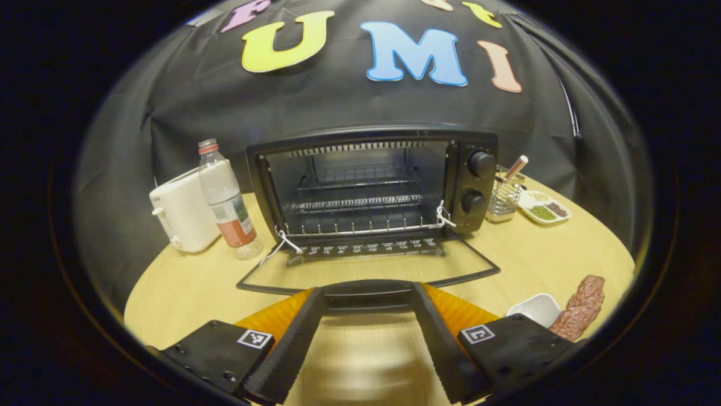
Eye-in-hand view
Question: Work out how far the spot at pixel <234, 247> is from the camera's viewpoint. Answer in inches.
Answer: 11.4 in

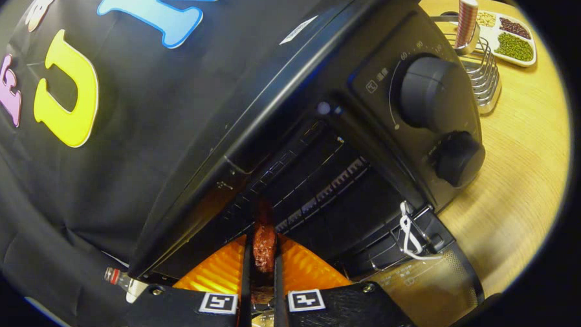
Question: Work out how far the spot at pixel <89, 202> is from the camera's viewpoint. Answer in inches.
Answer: 16.2 in

